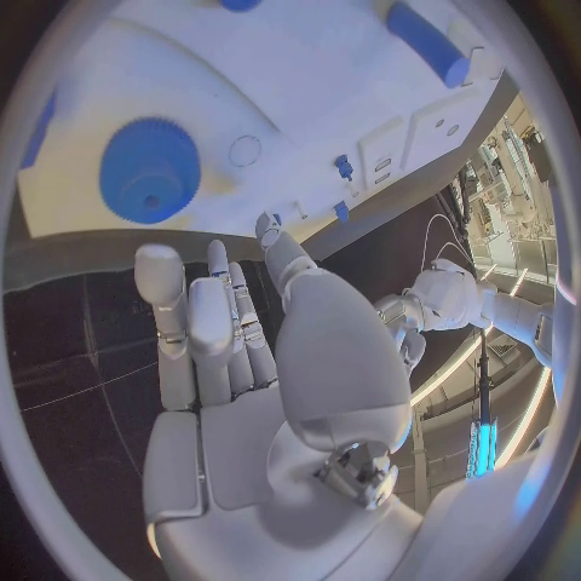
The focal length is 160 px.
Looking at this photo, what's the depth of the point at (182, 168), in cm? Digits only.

7

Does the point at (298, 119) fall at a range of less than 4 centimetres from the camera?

No

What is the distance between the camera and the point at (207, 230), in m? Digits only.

0.16

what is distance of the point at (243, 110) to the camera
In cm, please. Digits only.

7

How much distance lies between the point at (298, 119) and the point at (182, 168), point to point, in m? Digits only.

0.07

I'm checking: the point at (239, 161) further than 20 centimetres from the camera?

No

